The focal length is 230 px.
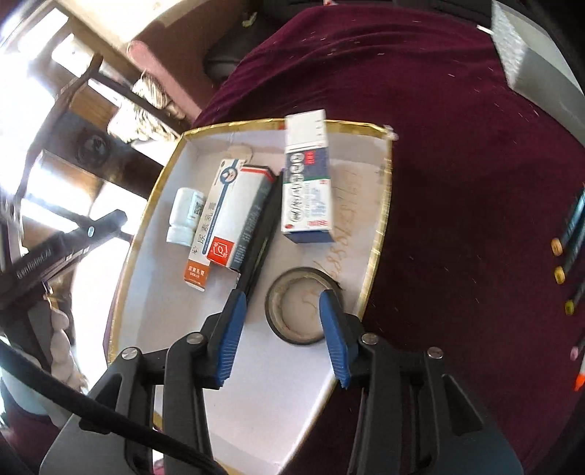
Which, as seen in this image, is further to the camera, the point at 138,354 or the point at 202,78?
the point at 202,78

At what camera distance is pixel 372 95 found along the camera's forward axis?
0.202 metres

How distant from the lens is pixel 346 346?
0.080 metres

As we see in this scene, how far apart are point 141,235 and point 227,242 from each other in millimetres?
135

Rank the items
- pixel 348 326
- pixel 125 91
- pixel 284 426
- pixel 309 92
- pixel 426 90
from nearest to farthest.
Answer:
pixel 348 326 → pixel 284 426 → pixel 426 90 → pixel 309 92 → pixel 125 91

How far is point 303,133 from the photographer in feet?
0.557

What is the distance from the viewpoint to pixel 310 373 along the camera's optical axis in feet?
0.512

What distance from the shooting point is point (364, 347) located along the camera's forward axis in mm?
78

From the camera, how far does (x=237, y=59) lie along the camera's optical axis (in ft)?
2.690

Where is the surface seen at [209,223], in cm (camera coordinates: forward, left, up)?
(19.9, 6.7, 2.0)

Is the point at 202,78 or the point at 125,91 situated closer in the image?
the point at 125,91

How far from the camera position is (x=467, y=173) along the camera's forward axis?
0.147m

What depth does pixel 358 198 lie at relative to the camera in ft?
0.570

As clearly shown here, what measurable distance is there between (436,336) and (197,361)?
16.1cm

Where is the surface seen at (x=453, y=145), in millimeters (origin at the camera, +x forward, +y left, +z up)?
(156, -165, 96)

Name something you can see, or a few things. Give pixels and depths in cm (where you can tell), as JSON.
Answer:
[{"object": "blue-and-white box", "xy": [309, 190], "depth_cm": 15.5}, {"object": "dark flat strip", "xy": [261, 227], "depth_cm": 19.0}, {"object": "gold-rimmed tray", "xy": [380, 234]}, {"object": "tape roll", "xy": [301, 305], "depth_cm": 17.0}]

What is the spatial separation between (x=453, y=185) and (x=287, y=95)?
22.4 centimetres

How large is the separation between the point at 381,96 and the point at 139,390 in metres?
0.309
